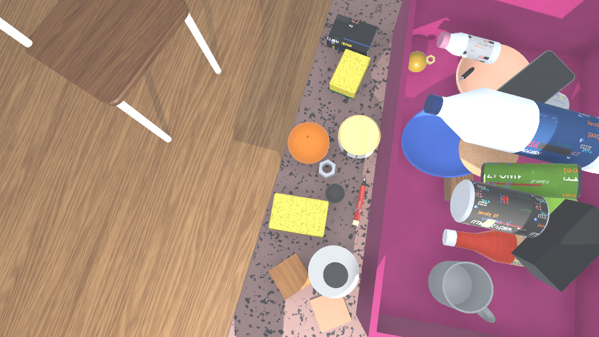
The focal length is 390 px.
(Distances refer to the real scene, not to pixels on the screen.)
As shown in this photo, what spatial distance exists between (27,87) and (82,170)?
50.5cm

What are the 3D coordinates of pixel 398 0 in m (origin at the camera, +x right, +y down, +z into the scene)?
(0.223, -0.378, 0.878)

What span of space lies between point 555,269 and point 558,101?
30.0cm

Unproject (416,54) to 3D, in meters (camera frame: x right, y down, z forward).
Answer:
(0.240, -0.233, 0.798)

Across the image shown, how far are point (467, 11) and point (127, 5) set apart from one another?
1.117 meters

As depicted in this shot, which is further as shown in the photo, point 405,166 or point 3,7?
point 3,7

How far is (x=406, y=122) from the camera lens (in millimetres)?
811

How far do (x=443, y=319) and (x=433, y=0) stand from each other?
0.595 metres

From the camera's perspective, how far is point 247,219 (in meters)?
1.609

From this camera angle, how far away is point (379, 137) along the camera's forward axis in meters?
0.776

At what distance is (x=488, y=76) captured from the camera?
2.681 ft

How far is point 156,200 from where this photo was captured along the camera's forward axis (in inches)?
65.05

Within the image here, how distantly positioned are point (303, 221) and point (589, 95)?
0.614m

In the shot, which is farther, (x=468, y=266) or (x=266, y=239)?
(x=266, y=239)

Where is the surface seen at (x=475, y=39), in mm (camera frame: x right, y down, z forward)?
(340, -249, 752)

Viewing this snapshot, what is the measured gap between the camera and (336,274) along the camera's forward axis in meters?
0.467

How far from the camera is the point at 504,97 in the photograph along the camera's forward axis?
0.585 m

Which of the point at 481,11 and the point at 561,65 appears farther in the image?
the point at 481,11

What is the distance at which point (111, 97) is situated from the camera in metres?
1.262

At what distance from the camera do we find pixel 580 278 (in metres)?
0.710

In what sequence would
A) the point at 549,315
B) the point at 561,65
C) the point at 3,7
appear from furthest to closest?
the point at 3,7 → the point at 549,315 → the point at 561,65

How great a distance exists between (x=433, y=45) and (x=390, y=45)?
0.092 meters

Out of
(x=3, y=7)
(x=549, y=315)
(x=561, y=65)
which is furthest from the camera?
(x=3, y=7)
